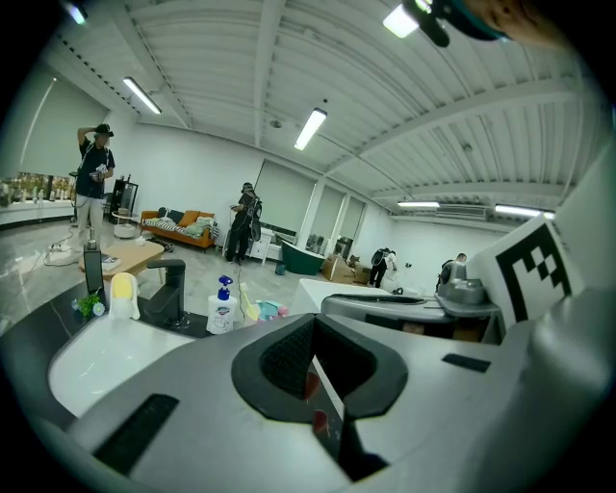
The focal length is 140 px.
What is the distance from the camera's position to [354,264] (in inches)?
153.07

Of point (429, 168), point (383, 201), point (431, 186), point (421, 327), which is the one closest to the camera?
point (421, 327)

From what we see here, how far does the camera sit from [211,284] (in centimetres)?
175.4

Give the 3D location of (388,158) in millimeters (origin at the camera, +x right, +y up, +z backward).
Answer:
(1465, 1629, -2303)

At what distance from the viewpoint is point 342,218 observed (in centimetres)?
432.0

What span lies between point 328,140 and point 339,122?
1.122 ft

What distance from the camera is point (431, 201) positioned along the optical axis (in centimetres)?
263.7

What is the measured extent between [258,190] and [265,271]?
6.854 ft

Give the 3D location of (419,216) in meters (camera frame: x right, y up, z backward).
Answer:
(3.284, 0.869, -3.750)

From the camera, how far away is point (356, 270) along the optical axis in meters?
3.786

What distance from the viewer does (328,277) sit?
3.589 metres

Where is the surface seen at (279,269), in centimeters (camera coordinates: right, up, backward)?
(-64.4, -50.8, -297.7)

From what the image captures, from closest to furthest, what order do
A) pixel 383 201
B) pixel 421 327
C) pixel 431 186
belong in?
pixel 421 327 < pixel 431 186 < pixel 383 201

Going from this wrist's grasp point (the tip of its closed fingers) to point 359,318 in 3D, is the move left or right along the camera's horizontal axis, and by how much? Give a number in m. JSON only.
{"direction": "right", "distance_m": 0.028}

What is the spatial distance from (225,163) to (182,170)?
1108 millimetres

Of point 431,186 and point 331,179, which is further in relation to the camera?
point 331,179

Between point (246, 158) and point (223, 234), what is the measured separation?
2001 millimetres

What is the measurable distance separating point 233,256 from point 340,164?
3046 mm

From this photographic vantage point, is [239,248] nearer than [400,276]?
Yes

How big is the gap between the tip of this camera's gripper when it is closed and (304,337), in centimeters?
2.6

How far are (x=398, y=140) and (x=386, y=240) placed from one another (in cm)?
379.8

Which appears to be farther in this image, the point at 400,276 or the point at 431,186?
the point at 400,276

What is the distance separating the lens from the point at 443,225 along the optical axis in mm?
3206

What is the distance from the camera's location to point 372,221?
179.03 inches

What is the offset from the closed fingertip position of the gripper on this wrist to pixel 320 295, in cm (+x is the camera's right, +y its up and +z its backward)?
(8.8, -40.3, -116.4)

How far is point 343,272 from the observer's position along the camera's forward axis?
3634mm

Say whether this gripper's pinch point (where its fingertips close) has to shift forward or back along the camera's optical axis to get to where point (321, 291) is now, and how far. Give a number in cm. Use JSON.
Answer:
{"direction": "forward", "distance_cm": 126.3}
